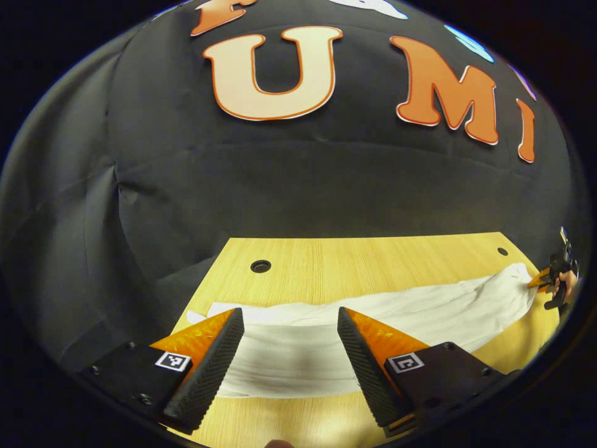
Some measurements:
Along the viewing direction, how far away is the wooden desk at (x=329, y=255), in millimetres? Digits only. Answer: 537
Along the viewing direction, how far away is the spot at pixel (x=318, y=226), in millimetres? Digits only. Answer: 569
Along the viewing direction, how far away is the white trousers at (x=391, y=311), in millimetres? Digits only. Answer: 335
Along the viewing direction, how far away is the spot at pixel (x=162, y=229), in millimetres? Digits only. Answer: 486
Along the viewing direction, how far away is the spot at pixel (x=190, y=333), in millimetres? Digits only. Answer: 91
